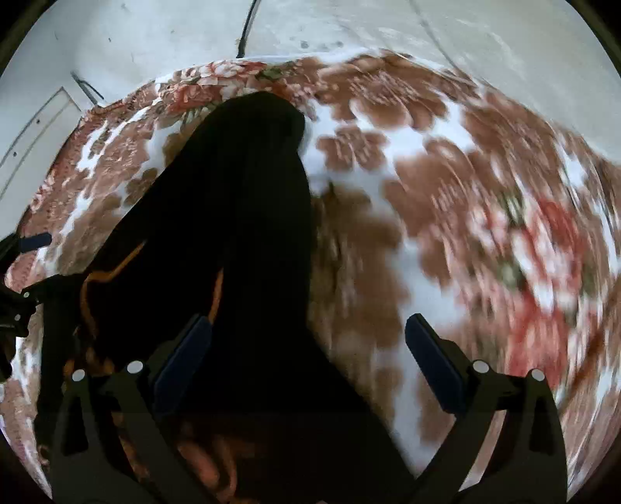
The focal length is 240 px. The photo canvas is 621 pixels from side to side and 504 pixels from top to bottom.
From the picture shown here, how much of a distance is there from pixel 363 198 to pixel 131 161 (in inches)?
16.19

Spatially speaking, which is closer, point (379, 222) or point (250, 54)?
point (379, 222)

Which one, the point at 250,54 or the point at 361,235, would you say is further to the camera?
the point at 250,54

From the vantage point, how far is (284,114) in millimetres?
249

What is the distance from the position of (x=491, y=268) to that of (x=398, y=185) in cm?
14.5

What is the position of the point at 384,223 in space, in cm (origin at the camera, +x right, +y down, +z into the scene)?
(7.6, -2.9, 23.8)

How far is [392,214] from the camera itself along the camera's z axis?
0.785 feet

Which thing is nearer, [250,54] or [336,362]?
[336,362]

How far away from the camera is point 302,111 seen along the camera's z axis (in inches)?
11.93

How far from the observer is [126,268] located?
0.662ft

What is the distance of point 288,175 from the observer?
0.798ft

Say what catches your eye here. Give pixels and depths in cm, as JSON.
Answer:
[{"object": "black garment", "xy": [240, 194], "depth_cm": 22.2}]

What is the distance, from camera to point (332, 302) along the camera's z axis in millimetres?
214

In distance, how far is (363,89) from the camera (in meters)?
0.292

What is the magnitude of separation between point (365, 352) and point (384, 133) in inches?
10.08

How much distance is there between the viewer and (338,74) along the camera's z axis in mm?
312

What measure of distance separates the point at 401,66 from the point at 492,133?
0.177 m

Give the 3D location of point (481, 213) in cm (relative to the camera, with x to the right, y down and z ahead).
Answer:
(20.9, -4.7, 23.6)
